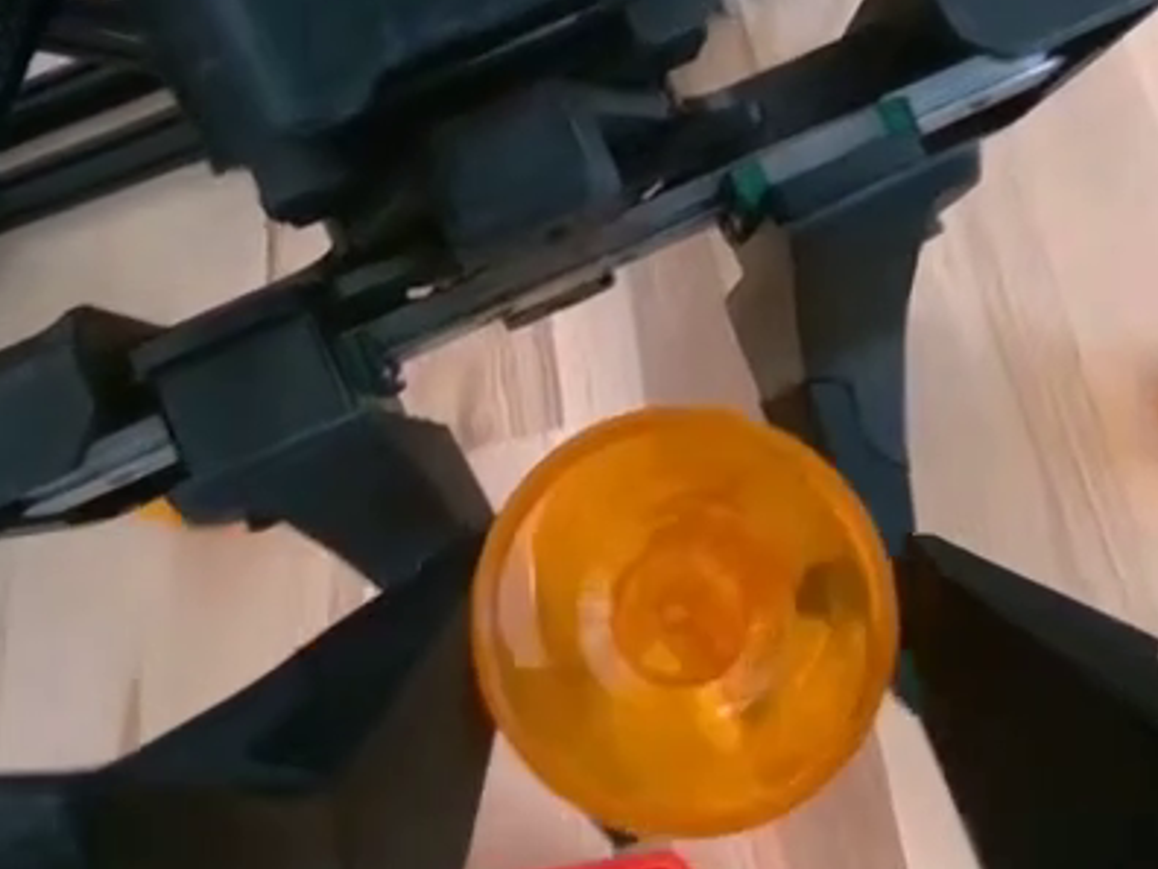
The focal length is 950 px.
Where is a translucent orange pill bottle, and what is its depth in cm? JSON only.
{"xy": [682, 592], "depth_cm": 10.4}
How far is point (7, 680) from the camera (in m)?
0.399
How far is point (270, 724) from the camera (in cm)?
6.3
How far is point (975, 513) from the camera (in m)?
0.298
